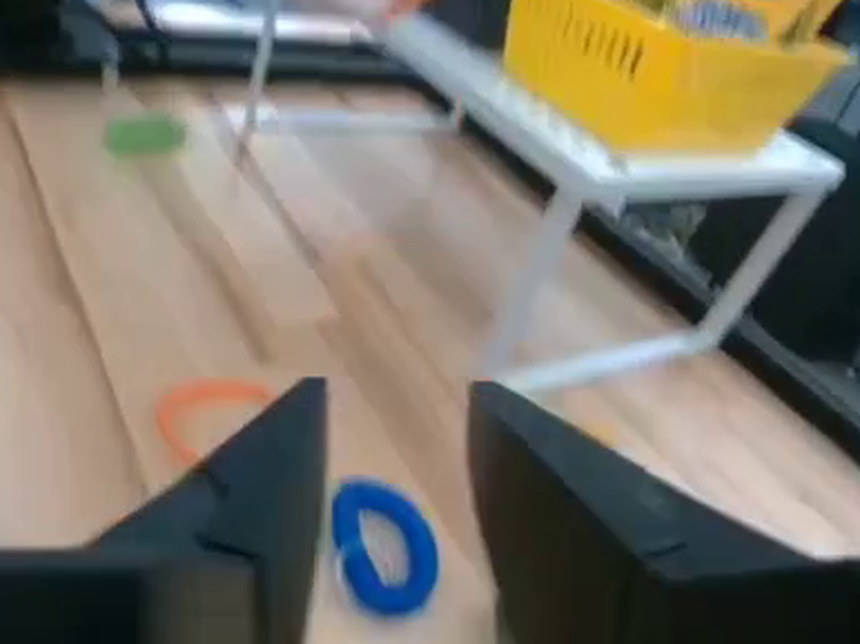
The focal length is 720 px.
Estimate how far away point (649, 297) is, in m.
0.516
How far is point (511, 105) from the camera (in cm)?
34.0
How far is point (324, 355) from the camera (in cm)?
37.5
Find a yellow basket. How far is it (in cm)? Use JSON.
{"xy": [669, 92], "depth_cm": 30.7}
